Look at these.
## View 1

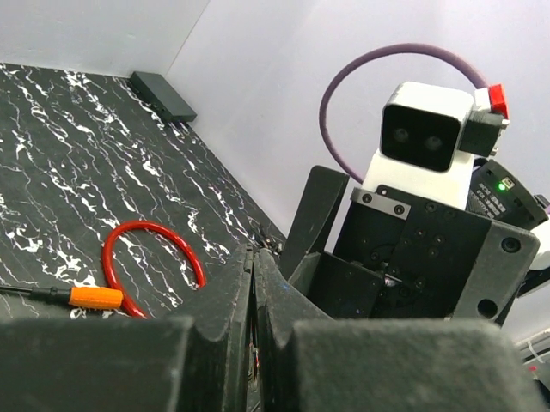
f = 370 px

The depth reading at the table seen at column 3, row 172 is 505mm.
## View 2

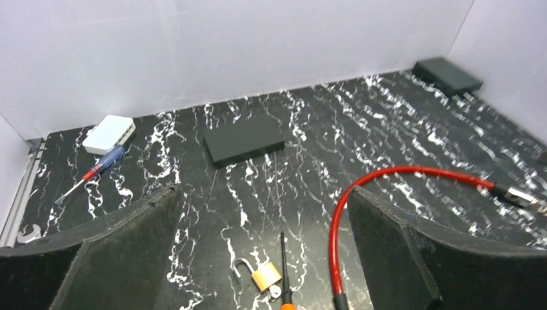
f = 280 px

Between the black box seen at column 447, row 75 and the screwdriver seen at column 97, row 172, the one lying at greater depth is the black box.
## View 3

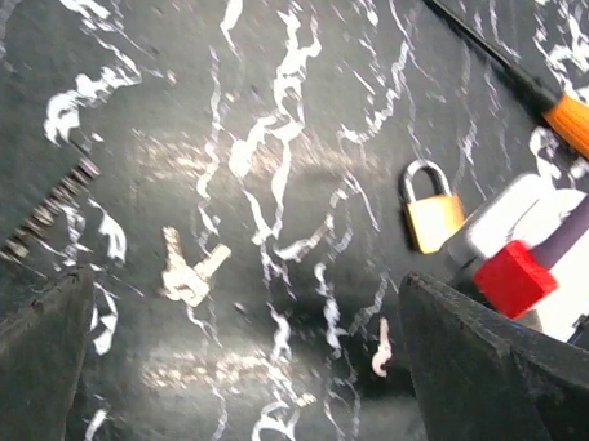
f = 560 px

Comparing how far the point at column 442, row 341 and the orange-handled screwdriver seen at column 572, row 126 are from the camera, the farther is the orange-handled screwdriver seen at column 572, row 126.
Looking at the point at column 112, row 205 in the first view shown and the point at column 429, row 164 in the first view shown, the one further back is the point at column 112, row 205 in the first view shown.
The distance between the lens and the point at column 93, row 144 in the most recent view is 314mm.
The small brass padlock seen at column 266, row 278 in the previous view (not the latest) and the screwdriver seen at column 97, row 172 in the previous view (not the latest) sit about 403mm from each other.
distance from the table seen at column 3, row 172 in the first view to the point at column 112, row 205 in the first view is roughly 158mm
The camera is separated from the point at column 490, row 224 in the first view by 193mm.
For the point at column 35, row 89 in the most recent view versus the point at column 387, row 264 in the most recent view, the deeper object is the point at column 387, row 264 in the most recent view.
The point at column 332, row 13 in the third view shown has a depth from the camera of 362mm.
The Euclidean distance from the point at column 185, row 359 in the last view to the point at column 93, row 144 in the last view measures 136mm.
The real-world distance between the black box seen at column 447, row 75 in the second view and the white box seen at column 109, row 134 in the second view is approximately 907mm.
